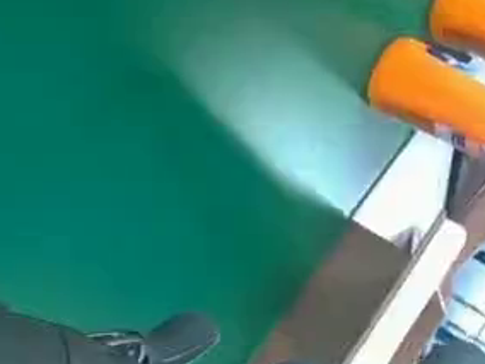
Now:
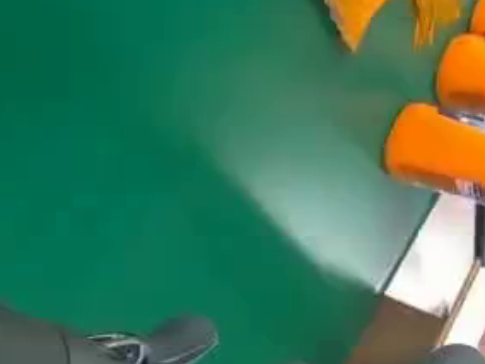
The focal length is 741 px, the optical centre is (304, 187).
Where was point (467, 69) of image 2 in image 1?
[463, 6]
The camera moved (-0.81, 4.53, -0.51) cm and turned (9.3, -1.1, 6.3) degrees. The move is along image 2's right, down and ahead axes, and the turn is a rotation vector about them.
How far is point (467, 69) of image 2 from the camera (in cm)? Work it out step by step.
Same point in image 1: (463, 6)
Lens distortion: small
Corrected for the turn = (463, 6) rotated by (-9.3, 1.1, -6.3) degrees = (459, 112)
Parallax in y = 112 - 69 = 43 px
Pixels from centre = 112 - 187 = -75 px
Depth = (focal length × move down - pixels from centre × move ahead) / parallax = (741 × 4.53 - (-75) × (-0.51)) / 43 = (3356.73 - 38.25) / 43 = 3318.48 / 43 = 77.2 cm
